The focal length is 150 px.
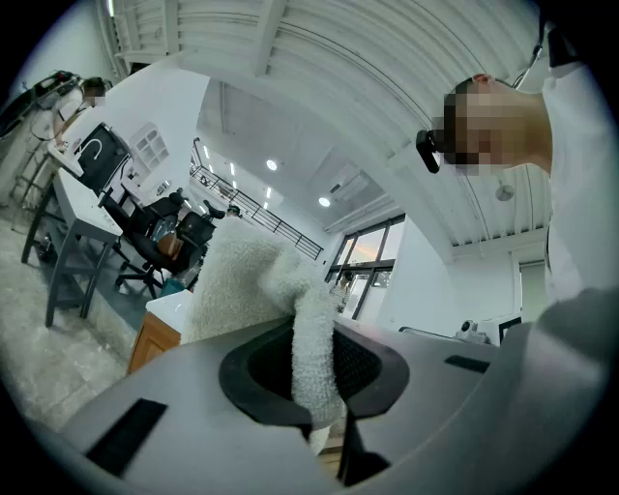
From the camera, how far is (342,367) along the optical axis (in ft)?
0.210

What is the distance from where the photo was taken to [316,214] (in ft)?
23.969

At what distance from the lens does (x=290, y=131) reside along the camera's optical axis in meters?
3.992

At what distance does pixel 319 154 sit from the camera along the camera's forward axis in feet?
14.769

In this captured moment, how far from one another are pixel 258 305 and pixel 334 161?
543.8cm

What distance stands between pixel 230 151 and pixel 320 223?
558.5 cm

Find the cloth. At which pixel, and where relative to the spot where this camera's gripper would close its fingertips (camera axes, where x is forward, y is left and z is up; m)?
(311, 353), offset (-0.044, 0.007, -0.003)

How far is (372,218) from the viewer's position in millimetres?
5308

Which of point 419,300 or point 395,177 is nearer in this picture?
point 395,177

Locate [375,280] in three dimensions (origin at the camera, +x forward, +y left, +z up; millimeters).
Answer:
(4036, -1970, -1053)

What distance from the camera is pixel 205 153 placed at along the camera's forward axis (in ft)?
16.772

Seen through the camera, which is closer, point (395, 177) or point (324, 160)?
point (395, 177)

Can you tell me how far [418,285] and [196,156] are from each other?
8.980 meters

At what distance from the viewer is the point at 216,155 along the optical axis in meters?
5.321

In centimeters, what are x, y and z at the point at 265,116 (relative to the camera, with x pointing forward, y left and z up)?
(361.3, 139.0, 410.2)

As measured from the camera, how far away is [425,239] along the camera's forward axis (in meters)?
2.884

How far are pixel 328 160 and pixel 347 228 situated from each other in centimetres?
316.4

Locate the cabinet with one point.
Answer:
(153, 343)

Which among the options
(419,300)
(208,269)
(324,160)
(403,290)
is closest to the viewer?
(208,269)
